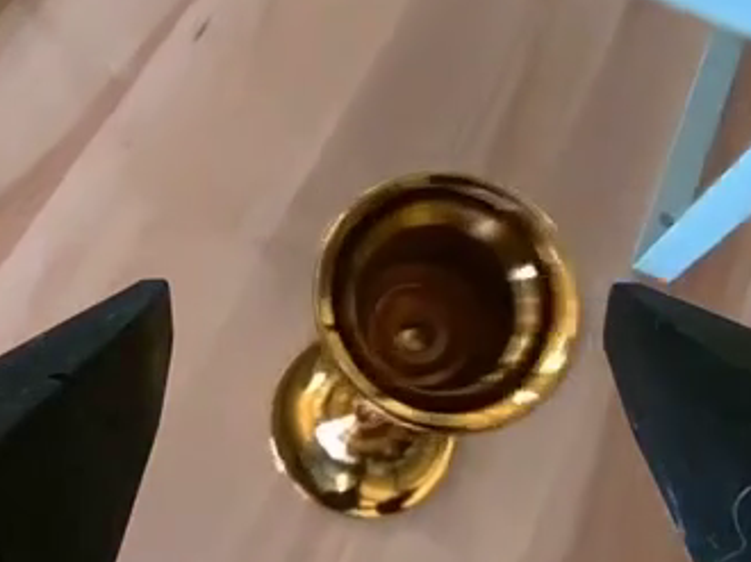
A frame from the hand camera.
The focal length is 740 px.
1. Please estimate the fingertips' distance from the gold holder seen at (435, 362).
The gap from the gripper tips to the gold holder seen at (435, 362) is around 1.4 cm.
